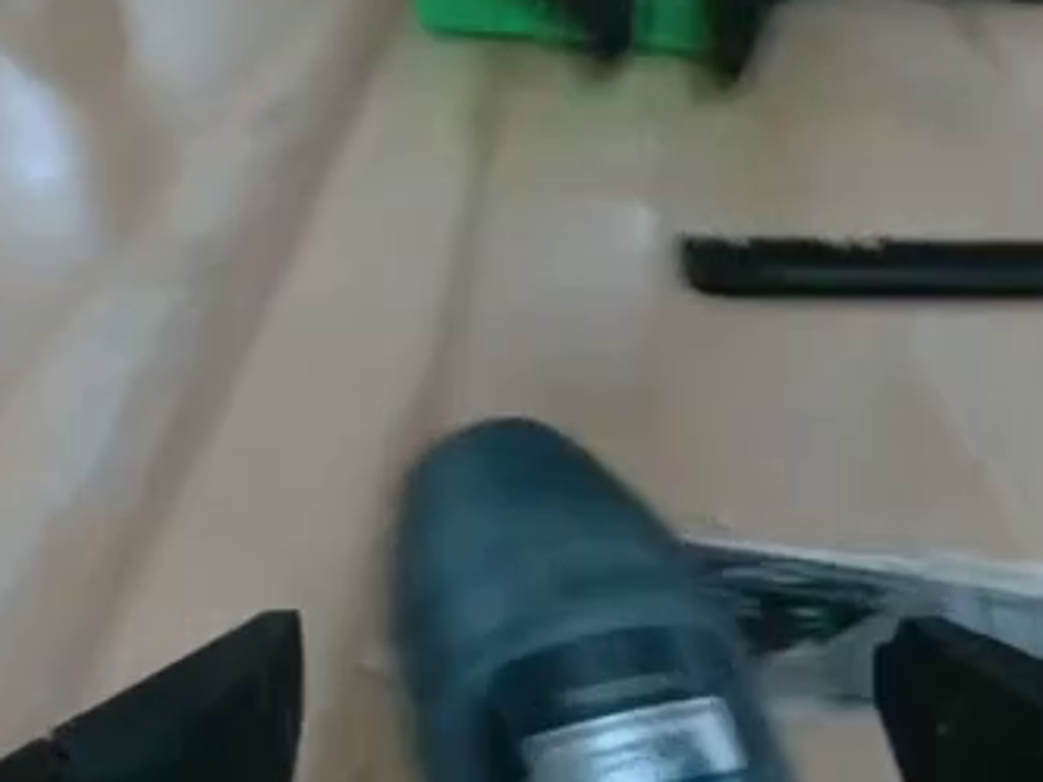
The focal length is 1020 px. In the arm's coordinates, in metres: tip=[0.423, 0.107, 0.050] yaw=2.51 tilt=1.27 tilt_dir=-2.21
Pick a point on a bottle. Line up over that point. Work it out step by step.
Bottle: at (595, 723)
Spot straight below the gripper: (587, 692)
Error right in the picture ≈ 0.001 m
Error up in the picture ≈ -0.003 m
Picture right, in the arm's axes = (cos(yaw), sin(yaw)) = (cos(2.51), sin(2.51)) = (-0.807, 0.590)
Picture up, in the arm's axes = (-sin(yaw), cos(yaw)) = (-0.590, -0.807)
Move = error right × picture right + error up × picture up = 0.001 × (-0.807, 0.590) + (-0.003) × (-0.590, -0.807) = (0.001, 0.003) m
Target = tip + move = (0.423, 0.107) + (0.001, 0.003) = (0.424, 0.110) m
Length of the move = √(0.001² + 0.003²) = 0.003 m
Lined up before moving (within 0.02 m)? 0.003 < 0.02, so yes
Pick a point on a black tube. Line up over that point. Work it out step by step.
Black tube: at (909, 268)
Spot straight below the gripper: (587, 692)
Error right in the picture ≈ 0.100 m
Error up in the picture ≈ 0.173 m
Picture right, in the arm's axes = (cos(yaw), sin(yaw)) = (cos(2.51), sin(2.51)) = (-0.807, 0.590)
Picture up, in the arm's axes = (-sin(yaw), cos(yaw)) = (-0.590, -0.807)
Move = error right × picture right + error up × picture up = 0.100 × (-0.807, 0.590) + 0.173 × (-0.590, -0.807) = (-0.183, -0.081) m
Target = tip + move = (0.423, 0.107) + (-0.183, -0.081) = (0.240, 0.026) m
Length of the move = √((-0.183)² + (-0.081)²) = 0.200 m
Lined up before moving (within 0.02 m)? 0.200 ≥ 0.02, so no
